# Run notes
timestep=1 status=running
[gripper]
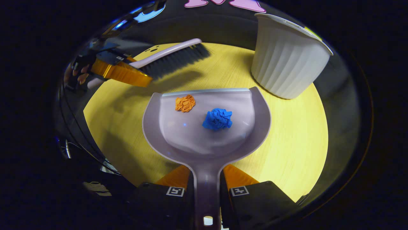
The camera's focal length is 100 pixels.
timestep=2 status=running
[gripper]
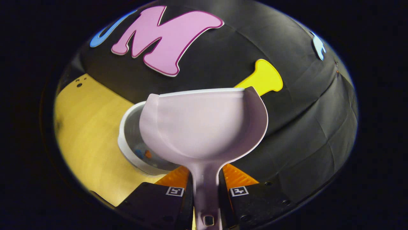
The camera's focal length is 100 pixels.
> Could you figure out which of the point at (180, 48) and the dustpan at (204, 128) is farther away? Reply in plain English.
Looks like the point at (180, 48).
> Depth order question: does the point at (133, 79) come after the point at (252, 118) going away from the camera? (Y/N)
Y
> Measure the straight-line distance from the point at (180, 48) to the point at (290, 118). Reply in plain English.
It comes to 59.2cm.
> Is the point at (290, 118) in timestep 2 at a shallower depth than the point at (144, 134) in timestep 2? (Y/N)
N
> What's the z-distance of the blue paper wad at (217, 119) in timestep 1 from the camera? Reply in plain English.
About 16.9cm from the camera.
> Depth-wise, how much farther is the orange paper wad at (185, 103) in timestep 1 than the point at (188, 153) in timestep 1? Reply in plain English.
The gap is 3.3cm.
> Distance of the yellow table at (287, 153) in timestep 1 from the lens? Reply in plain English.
The camera is 13.8cm from the yellow table at (287, 153) in timestep 1.
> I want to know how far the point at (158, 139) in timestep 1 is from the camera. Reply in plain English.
15.7cm.
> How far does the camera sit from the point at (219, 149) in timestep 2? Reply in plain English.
Depth: 15.8cm.
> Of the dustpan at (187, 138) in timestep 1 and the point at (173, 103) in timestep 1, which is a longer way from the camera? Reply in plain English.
My answer is the point at (173, 103) in timestep 1.
